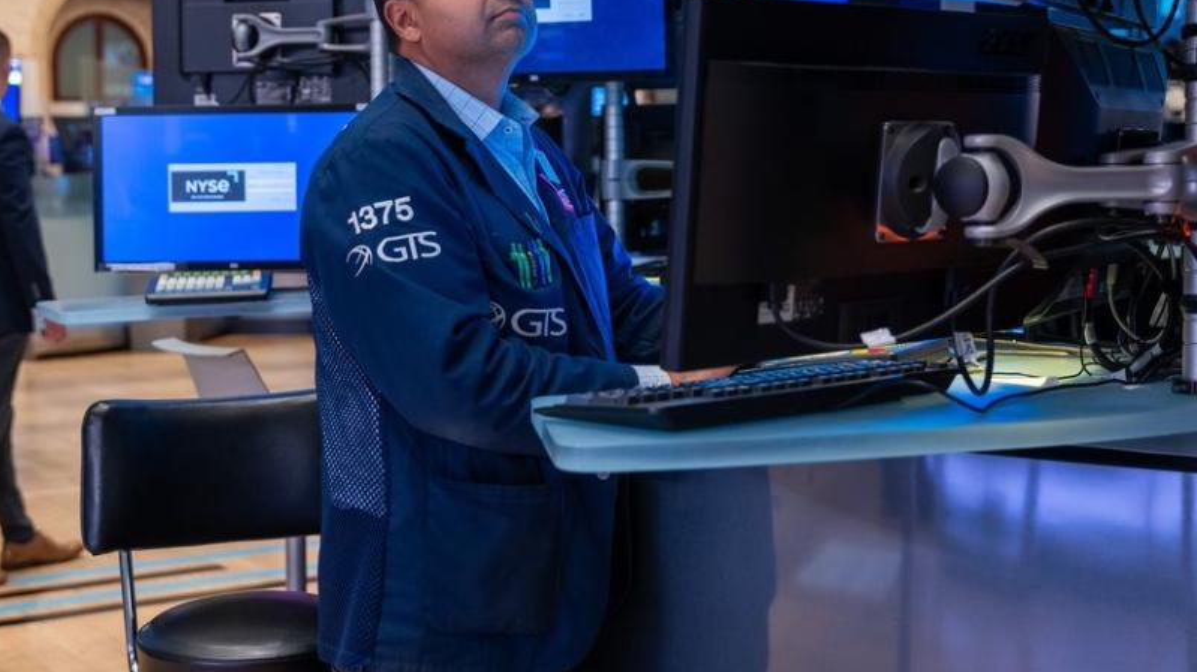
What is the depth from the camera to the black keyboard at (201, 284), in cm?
372.9
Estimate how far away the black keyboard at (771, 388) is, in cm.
165.7
